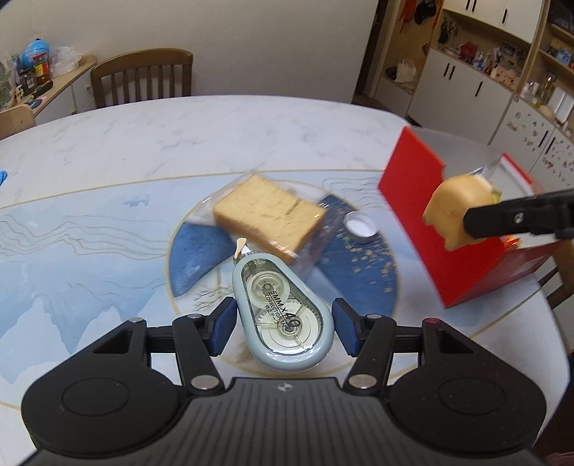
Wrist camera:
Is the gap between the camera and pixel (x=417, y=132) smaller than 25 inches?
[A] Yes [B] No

[A]

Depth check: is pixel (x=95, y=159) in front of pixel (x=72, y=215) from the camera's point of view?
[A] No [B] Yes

[A]

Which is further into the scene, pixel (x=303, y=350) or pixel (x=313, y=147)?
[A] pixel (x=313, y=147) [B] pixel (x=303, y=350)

[A]

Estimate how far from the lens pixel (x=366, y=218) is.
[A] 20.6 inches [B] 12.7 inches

[B]

